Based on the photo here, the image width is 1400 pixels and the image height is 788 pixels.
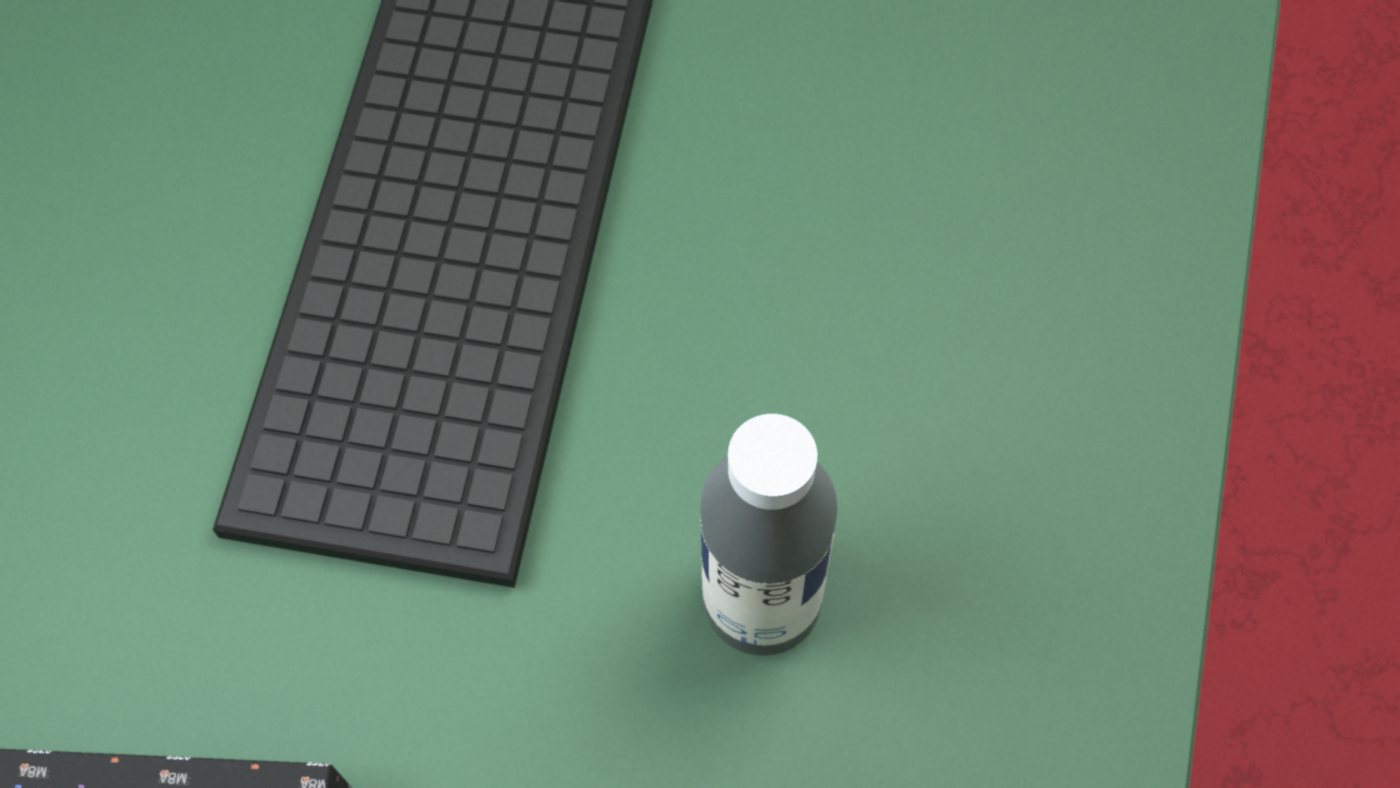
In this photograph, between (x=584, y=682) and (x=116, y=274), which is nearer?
(x=584, y=682)

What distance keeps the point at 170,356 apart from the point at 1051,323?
0.398 meters

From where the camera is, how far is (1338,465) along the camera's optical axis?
5.705 ft

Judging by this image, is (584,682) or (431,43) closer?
(584,682)

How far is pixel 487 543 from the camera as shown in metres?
0.712

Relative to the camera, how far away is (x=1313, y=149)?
1.901 metres

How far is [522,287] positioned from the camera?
764 mm

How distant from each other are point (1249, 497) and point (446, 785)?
1.230m

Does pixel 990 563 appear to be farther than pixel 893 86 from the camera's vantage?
No

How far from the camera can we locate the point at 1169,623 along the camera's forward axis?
2.337 ft

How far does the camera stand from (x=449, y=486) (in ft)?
2.374

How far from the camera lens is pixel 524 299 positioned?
2.498 ft

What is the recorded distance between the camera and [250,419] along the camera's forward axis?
29.17 inches

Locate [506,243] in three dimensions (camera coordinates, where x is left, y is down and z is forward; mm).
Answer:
(88, -68, 774)

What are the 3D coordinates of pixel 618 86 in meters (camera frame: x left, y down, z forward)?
(0.039, -0.147, 0.813)

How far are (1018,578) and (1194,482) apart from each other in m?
0.091

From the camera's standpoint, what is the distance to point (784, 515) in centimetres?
59.2

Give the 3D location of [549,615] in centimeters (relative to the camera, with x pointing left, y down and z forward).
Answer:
(6.3, 9.3, 71.6)

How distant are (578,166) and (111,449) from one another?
244mm

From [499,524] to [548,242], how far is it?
0.137 metres

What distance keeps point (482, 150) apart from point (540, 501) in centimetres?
17.3
